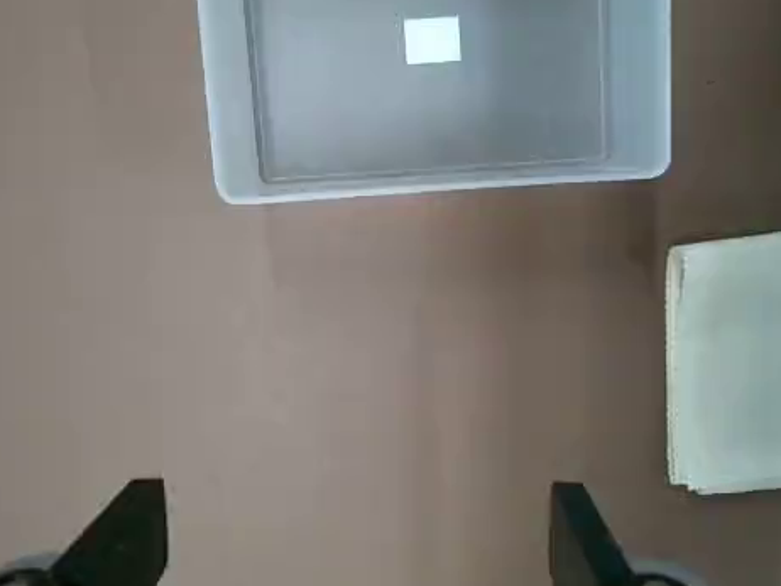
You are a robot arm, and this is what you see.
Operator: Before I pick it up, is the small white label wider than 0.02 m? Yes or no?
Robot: yes
